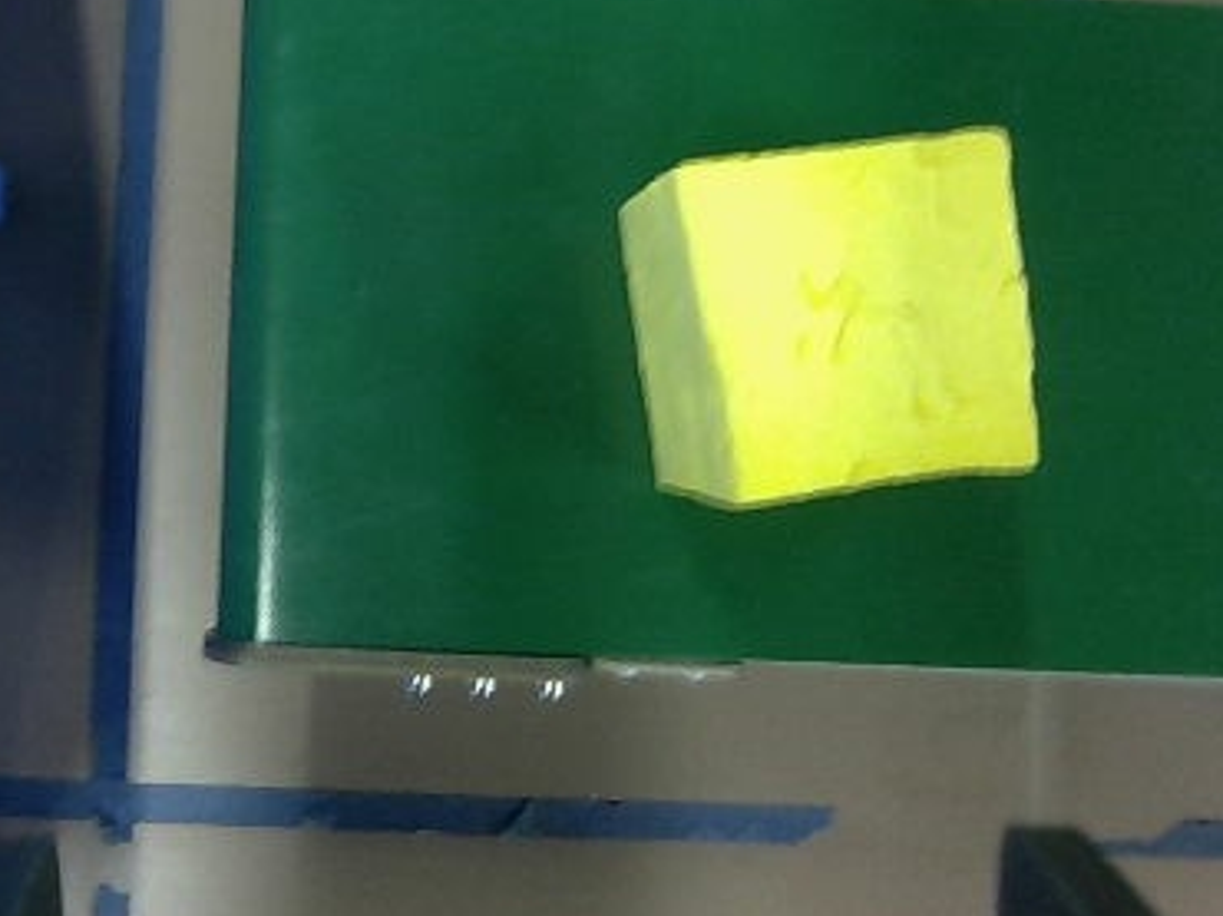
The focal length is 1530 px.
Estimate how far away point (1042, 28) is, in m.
0.33
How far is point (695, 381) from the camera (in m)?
0.30
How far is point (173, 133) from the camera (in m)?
0.40
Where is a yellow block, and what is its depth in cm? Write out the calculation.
Position in the image: (841, 322)
Edge pixels: (637, 345), (1030, 295)
Size in the image = sqrt((1030 - 637)**2 + (345 - 295)**2) = 396 px
Real size ~ 7.7 cm
Depth = focal length * real size / size in the image = 1530 * 7.7 / 396 = 29.8 cm
